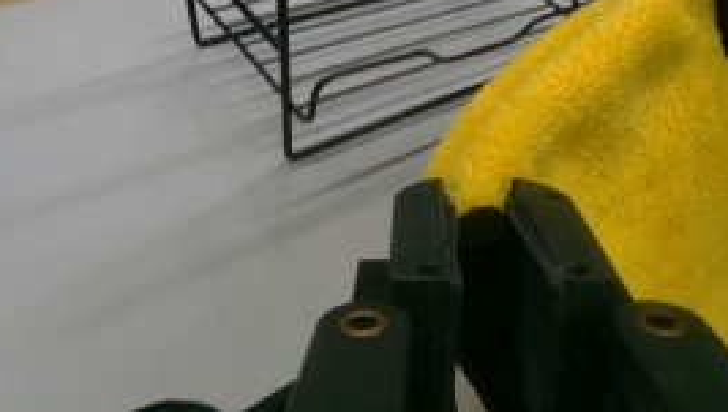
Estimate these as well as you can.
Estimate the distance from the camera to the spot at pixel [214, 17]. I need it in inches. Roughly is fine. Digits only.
14

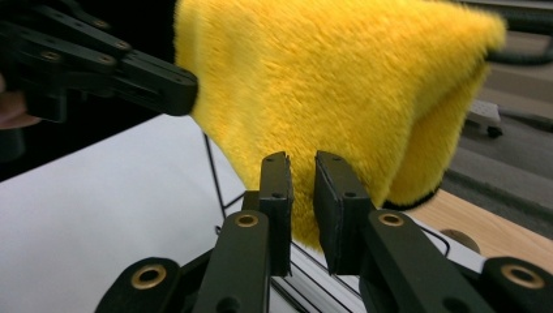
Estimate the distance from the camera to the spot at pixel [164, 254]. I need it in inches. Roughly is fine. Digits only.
13

